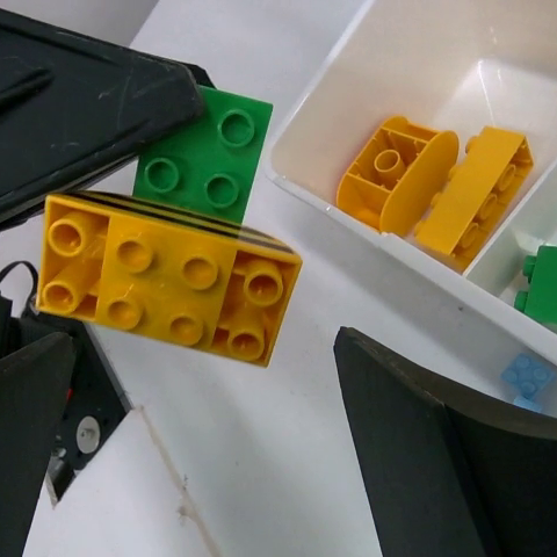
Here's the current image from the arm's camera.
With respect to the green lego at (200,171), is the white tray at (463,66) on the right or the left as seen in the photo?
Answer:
right
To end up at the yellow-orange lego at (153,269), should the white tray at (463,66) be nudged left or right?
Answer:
left
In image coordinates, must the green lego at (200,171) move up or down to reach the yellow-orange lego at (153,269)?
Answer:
down
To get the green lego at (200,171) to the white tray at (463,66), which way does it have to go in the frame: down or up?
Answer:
up
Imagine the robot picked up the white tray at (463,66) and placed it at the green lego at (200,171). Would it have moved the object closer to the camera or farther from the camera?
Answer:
closer
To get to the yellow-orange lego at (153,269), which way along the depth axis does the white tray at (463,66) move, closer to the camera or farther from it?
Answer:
closer
